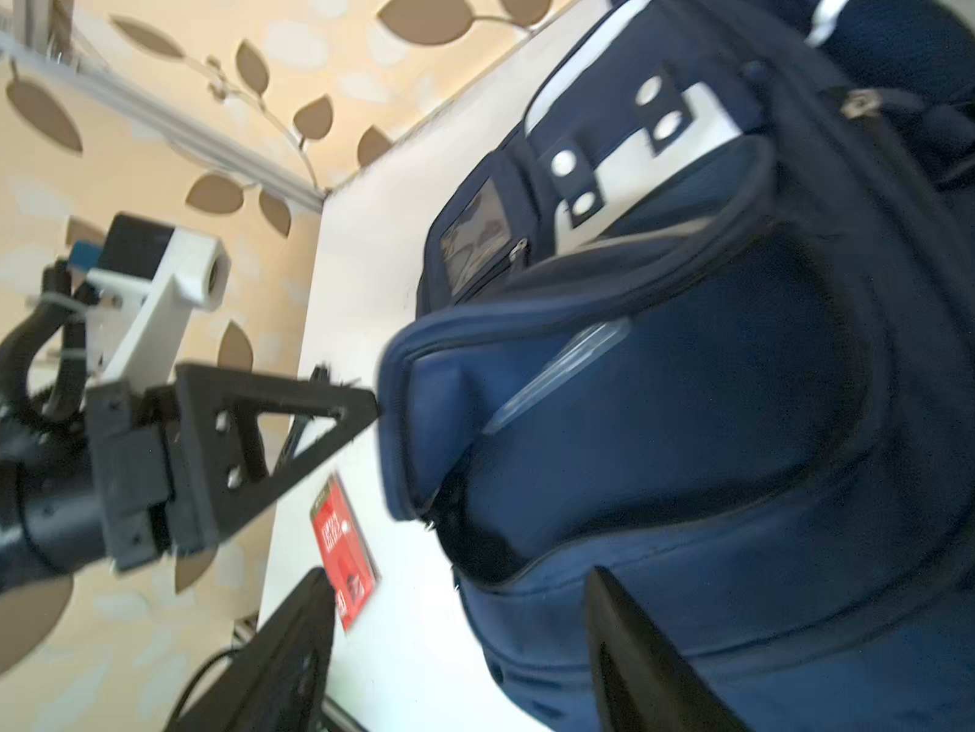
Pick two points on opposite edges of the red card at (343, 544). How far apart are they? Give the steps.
Actual size ≈ 16.1 cm
Endpoints: (325, 481), (363, 609)
Size in the image = √((363 - 325)² + (609 - 481)²) = 134 px
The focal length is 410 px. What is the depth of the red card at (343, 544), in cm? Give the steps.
Distance from the camera = focal length · actual size / size in the image = 410 · 16.1 / 134 = 49.3 cm
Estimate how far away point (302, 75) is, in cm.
58.2
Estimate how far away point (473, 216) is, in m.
0.38
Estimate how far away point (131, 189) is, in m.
0.63
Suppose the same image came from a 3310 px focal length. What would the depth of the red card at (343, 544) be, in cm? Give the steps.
Distance from the camera = focal length · actual size / size in the image = 3310 · 16.1 / 134 = 397.7 cm
